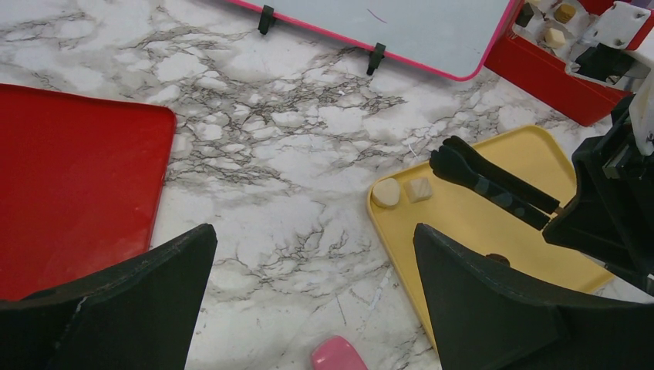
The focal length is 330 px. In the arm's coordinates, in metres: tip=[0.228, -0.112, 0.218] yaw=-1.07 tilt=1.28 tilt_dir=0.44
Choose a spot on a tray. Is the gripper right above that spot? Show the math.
Tray: pixel (523, 150)
Going straight down, the gripper lands at: (281, 287)
Gap right in the image ≈ 0.325 m
Gap up in the image ≈ 0.187 m
Image right, in the arm's axes = (cos(yaw), sin(yaw)) = (cos(-1.07), sin(-1.07)) = (0.480, -0.877)
Image up, in the arm's axes = (-sin(yaw), cos(yaw)) = (0.877, 0.480)
Move = gap right × image right + gap up × image up = 0.325 × (0.480, -0.877) + 0.187 × (0.877, 0.480) = (0.320, -0.195) m
New position = tip + move = (0.228, -0.112) + (0.320, -0.195) = (0.548, -0.307) m
Distance to move = √(0.320² + (-0.195)²) = 0.375 m
Lined up (within 0.02 m)? 0.375 ≥ 0.02, so no
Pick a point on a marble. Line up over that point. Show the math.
Marble: pixel (298, 127)
Going straight down, the gripper lands at: (281, 287)
Gap right in the image ≈ 0.011 m
Gap up in the image ≈ 0.188 m
Image right, in the arm's axes = (cos(yaw), sin(yaw)) = (cos(-1.07), sin(-1.07)) = (0.480, -0.877)
Image up, in the arm's axes = (-sin(yaw), cos(yaw)) = (0.877, 0.480)
Move = gap right × image right + gap up × image up = 0.011 × (0.480, -0.877) + 0.188 × (0.877, 0.480) = (0.170, 0.081) m
New position = tip + move = (0.228, -0.112) + (0.170, 0.081) = (0.398, -0.031) m
Distance to move = √(0.170² + 0.081²) = 0.188 m
Lined up to begin with (within 0.02 m)? 0.188 ≥ 0.02, so no
